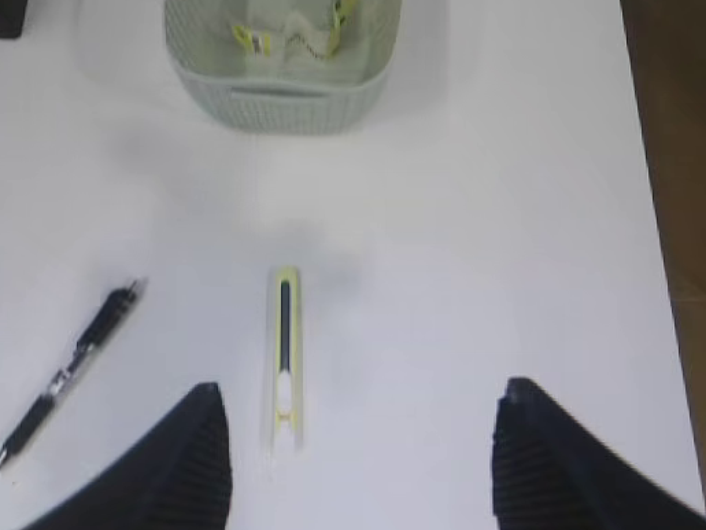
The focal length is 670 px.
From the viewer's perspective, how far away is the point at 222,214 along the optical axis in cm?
48.7

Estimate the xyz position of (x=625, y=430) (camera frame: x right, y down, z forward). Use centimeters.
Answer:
(18.3, 11.1, 45.3)

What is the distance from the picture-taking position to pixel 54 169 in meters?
0.49

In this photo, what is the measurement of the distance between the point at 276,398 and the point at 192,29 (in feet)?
0.88

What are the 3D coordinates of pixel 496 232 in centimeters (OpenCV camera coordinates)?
(10.6, -2.4, 49.2)

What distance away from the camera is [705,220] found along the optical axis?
129.1 centimetres

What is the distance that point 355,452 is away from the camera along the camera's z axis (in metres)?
0.44

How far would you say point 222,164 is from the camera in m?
0.50

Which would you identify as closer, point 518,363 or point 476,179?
point 518,363

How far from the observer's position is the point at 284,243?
1.582ft

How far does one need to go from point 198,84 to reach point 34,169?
0.15 metres

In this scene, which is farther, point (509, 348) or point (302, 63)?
point (302, 63)

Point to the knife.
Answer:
(284, 359)

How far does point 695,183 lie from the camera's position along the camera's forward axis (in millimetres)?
1313

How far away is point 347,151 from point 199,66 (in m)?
0.12

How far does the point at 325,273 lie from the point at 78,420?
186 mm

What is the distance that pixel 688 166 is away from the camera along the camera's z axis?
52.03 inches

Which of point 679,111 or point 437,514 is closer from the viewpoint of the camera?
point 437,514
